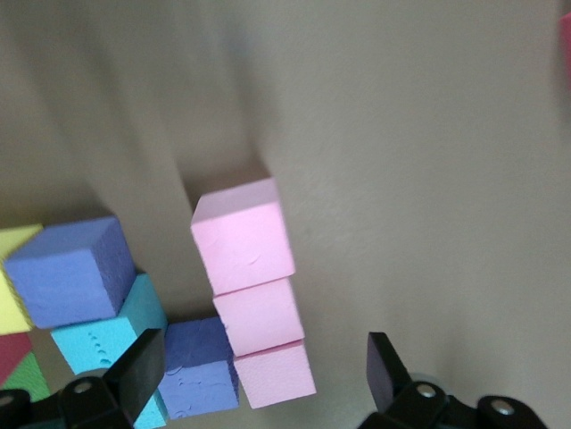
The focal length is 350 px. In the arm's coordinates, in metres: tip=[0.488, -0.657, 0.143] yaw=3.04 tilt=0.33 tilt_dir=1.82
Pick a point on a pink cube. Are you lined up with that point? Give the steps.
Pink cube: at (259, 315)
Going straight down, the gripper lands at: (258, 258)
Offset right in the picture ≈ -0.002 m
Offset up in the picture ≈ -0.046 m
Picture right, in the arm's axes = (cos(yaw), sin(yaw)) = (cos(3.04), sin(3.04)) = (-0.995, 0.101)
Picture up, in the arm's axes = (-sin(yaw), cos(yaw)) = (-0.101, -0.995)
Move = offset right · picture right + offset up · picture up = -0.002 · (-0.995, 0.101) + (-0.046) · (-0.101, -0.995) = (0.007, 0.046) m
Goal = tip + move = (0.488, -0.657) + (0.007, 0.046) = (0.495, -0.611) m
Distance to move = √(0.007² + 0.046²) = 0.047 m
Lined up (within 0.02 m)? 0.047 ≥ 0.02, so no
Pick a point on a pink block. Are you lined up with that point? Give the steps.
Pink block: at (236, 225)
Going straight down, the gripper lands at: (258, 258)
Offset right in the picture ≈ -0.014 m
Offset up in the picture ≈ 0.026 m
Picture right, in the arm's axes = (cos(yaw), sin(yaw)) = (cos(3.04), sin(3.04)) = (-0.995, 0.101)
Picture up, in the arm's axes = (-sin(yaw), cos(yaw)) = (-0.101, -0.995)
Move = offset right · picture right + offset up · picture up = -0.014 · (-0.995, 0.101) + 0.026 · (-0.101, -0.995) = (0.011, -0.027) m
Goal = tip + move = (0.488, -0.657) + (0.011, -0.027) = (0.499, -0.684) m
Distance to move = √(0.011² + (-0.027)²) = 0.029 m
Lined up (within 0.02 m)? 0.029 ≥ 0.02, so no
